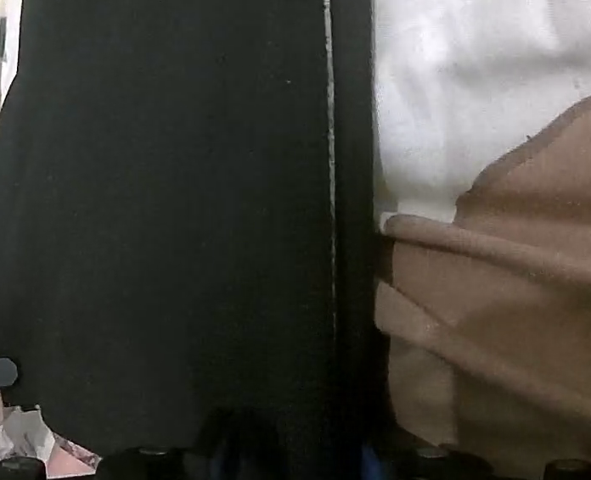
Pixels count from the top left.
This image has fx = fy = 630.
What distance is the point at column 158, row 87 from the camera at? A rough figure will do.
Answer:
About 0.19 m from the camera.
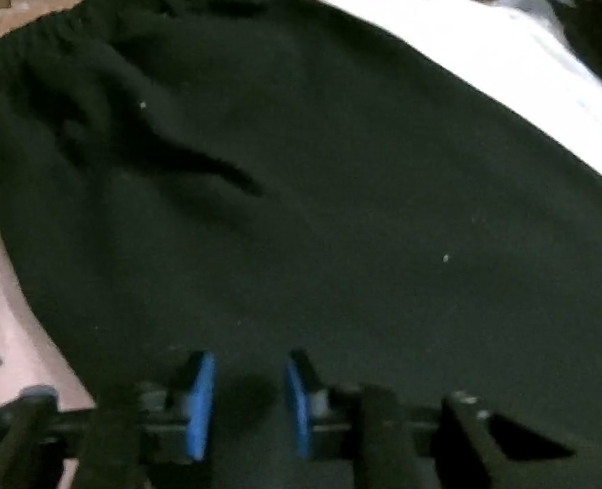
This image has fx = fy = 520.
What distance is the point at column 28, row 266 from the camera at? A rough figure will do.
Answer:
About 0.20 m from the camera.
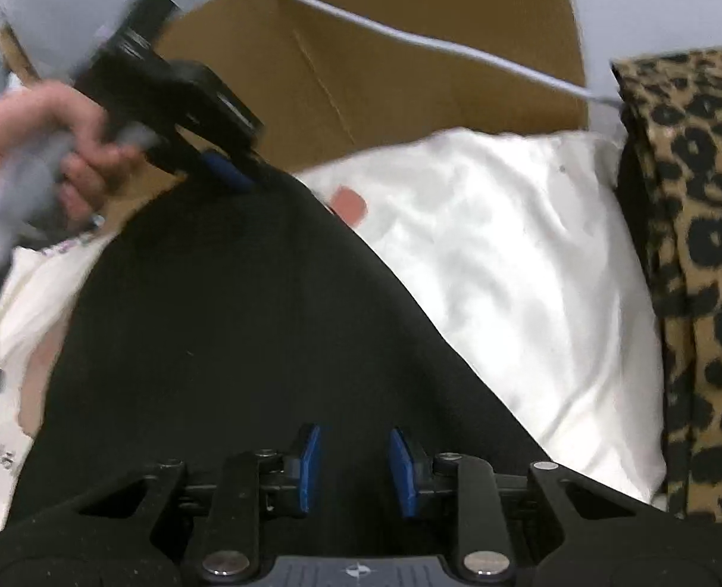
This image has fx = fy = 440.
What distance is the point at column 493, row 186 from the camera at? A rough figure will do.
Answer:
About 0.28 m from the camera.
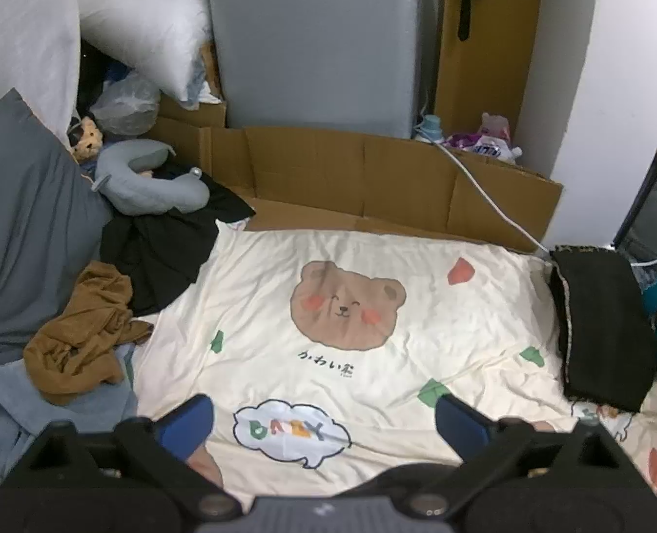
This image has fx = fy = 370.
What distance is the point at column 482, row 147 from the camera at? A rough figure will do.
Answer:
About 0.64 m from the camera.
